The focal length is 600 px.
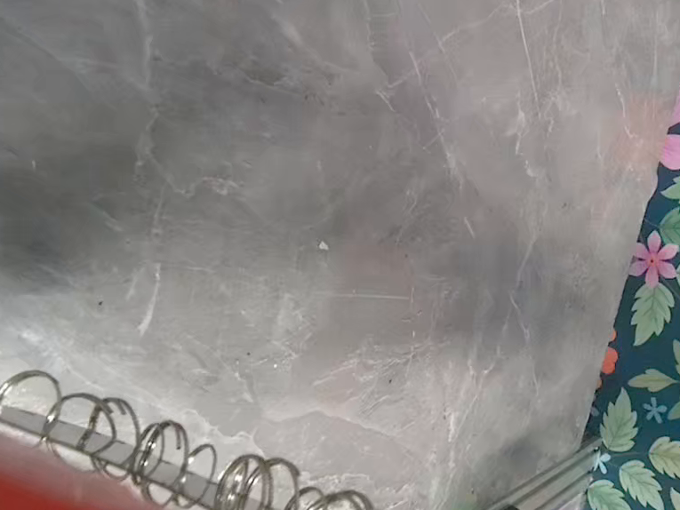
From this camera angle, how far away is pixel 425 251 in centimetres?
36.6

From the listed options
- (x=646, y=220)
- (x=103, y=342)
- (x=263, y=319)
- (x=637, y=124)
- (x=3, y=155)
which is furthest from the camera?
(x=646, y=220)

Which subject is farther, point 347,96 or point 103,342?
point 347,96

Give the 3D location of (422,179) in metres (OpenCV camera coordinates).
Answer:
(0.049, -0.040, 0.348)

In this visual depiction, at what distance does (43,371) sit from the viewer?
0.789 feet

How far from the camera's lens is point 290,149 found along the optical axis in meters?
0.285

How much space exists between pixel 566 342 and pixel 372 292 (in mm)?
294

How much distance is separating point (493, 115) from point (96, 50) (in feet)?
0.755

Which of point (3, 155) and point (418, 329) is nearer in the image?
point (3, 155)

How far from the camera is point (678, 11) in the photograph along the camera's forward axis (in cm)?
53.4

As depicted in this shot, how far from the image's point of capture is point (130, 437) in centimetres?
26.7

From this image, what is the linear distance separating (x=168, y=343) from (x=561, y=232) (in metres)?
0.335

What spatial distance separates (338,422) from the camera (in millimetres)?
351

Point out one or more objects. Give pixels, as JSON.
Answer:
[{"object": "red strip", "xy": [14, 468]}]

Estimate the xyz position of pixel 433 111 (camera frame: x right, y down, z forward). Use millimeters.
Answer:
(54, -74, 342)

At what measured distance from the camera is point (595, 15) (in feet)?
1.420

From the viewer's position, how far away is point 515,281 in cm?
45.1

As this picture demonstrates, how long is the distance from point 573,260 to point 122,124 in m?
0.397
